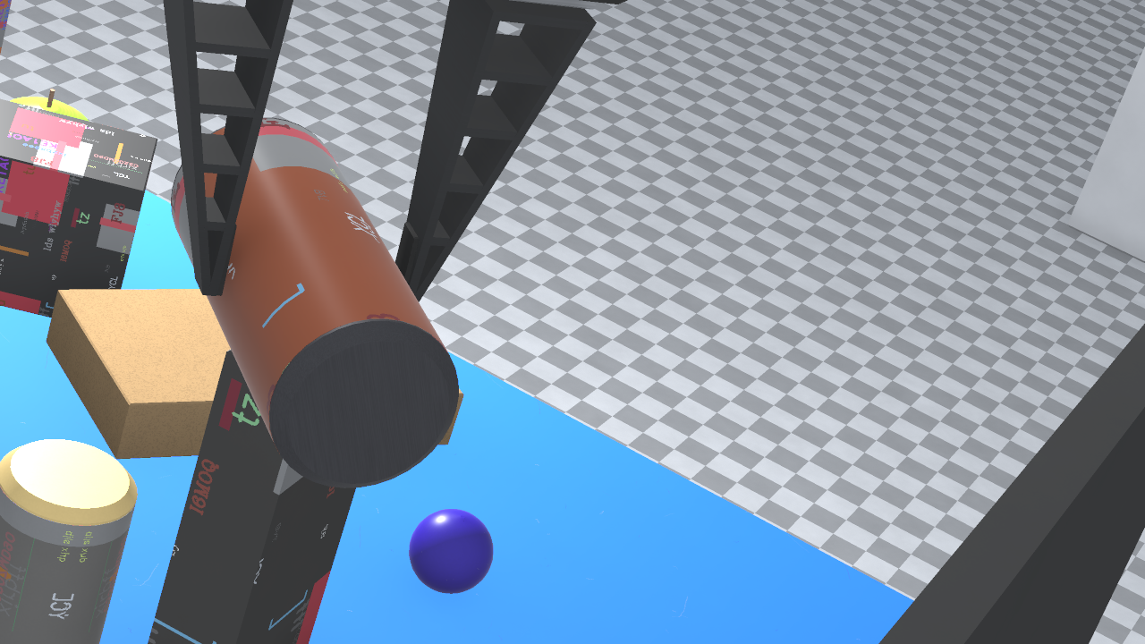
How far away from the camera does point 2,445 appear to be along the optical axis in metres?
1.214

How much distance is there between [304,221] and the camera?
73.0 cm

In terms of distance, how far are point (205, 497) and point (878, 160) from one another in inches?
107.12

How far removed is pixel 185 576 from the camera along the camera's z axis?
3.445 feet

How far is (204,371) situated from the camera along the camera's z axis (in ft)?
4.139

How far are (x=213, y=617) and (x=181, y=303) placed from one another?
296 mm

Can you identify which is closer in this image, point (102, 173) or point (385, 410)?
point (385, 410)

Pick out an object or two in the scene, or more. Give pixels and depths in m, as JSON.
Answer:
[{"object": "ball", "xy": [451, 551], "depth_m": 1.192}]

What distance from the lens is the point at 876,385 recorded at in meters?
3.059

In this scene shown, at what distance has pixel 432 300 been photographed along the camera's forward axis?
2916 mm

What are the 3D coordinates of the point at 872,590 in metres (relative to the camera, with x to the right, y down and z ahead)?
(0.155, 0.139, 1.332)

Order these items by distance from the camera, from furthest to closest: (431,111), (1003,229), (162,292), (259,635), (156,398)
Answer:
(1003,229) → (162,292) → (156,398) → (259,635) → (431,111)

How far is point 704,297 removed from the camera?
3.128m

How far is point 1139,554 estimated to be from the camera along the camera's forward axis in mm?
2891

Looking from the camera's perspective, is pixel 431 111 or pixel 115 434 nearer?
pixel 431 111

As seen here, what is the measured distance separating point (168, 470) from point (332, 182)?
50.6 cm

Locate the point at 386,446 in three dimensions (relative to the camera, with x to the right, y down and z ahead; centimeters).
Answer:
(-5.1, 3.4, 70.1)

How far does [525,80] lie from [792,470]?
213.1cm
